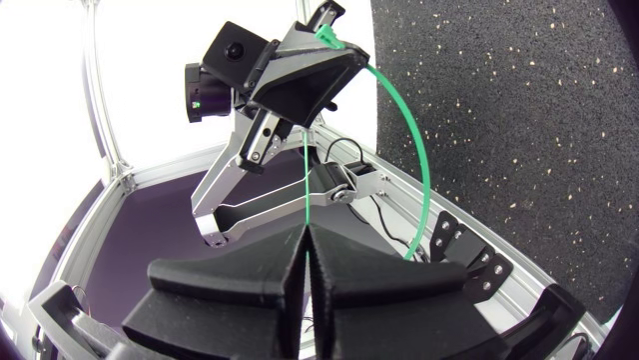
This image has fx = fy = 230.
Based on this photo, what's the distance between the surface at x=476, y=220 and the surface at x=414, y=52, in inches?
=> 11.2 inches
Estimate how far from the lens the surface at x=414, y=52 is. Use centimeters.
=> 31.0 centimeters
